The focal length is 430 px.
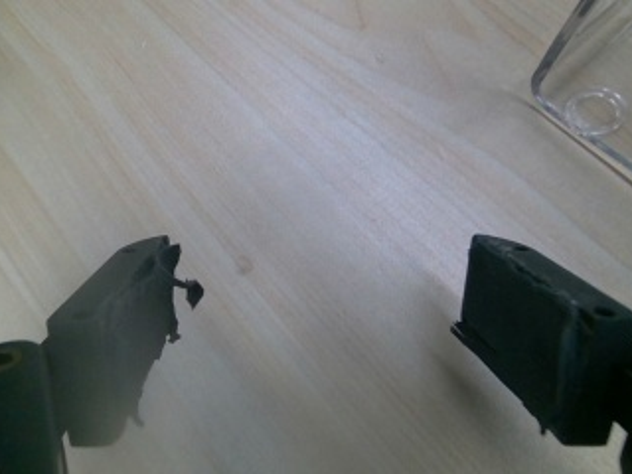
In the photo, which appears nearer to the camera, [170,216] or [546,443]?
[546,443]

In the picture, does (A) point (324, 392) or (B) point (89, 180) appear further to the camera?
(B) point (89, 180)

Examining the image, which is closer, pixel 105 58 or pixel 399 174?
pixel 399 174

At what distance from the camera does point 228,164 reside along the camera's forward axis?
0.15 m

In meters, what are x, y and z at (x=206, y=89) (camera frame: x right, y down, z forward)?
(-0.041, -0.055, 0.156)

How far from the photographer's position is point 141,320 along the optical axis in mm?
77

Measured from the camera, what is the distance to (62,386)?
0.207 ft

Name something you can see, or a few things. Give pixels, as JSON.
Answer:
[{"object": "clear rack", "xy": [623, 89]}]

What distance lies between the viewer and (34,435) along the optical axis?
0.05 metres

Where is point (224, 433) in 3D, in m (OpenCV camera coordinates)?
(-0.028, 0.060, 0.129)

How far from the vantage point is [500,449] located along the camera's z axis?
0.12 m

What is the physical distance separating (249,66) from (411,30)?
58 mm

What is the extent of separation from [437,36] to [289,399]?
12.8 cm

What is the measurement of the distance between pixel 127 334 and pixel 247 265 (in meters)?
0.07

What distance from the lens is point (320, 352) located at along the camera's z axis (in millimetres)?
130

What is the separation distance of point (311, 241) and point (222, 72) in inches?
2.89

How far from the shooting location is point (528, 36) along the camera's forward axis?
0.14 m

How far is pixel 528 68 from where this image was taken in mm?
142
